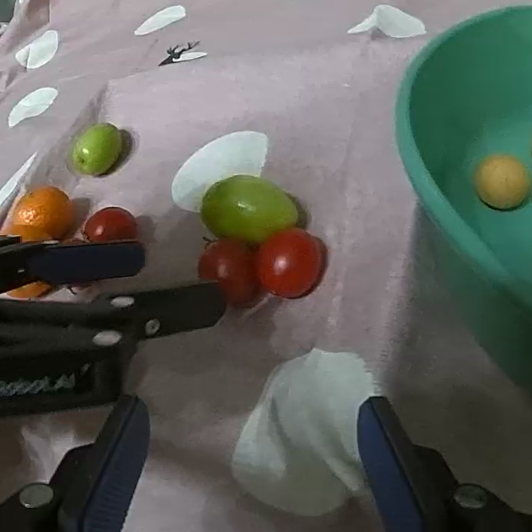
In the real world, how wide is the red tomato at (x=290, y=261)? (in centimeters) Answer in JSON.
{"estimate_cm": 2.9}
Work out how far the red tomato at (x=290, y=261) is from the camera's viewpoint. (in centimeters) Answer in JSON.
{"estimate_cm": 19.2}
